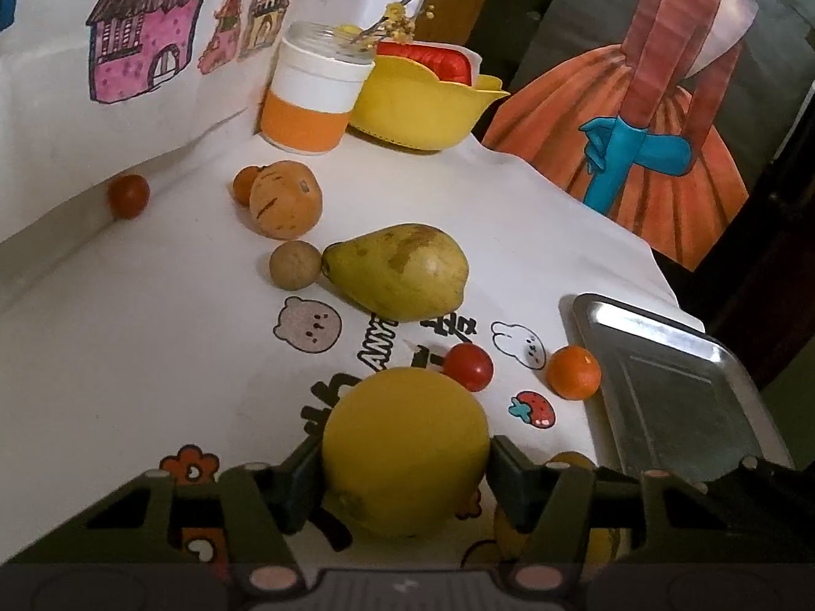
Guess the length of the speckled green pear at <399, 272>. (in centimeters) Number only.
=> 7.2
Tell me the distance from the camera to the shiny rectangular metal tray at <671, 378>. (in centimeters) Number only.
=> 31.3
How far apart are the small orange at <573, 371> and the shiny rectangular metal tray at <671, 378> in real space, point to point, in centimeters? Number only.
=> 13.4
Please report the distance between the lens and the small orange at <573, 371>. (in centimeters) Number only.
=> 24.5
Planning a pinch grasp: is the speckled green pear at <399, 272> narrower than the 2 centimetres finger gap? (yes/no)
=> No.
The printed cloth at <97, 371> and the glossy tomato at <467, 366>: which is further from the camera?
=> glossy tomato
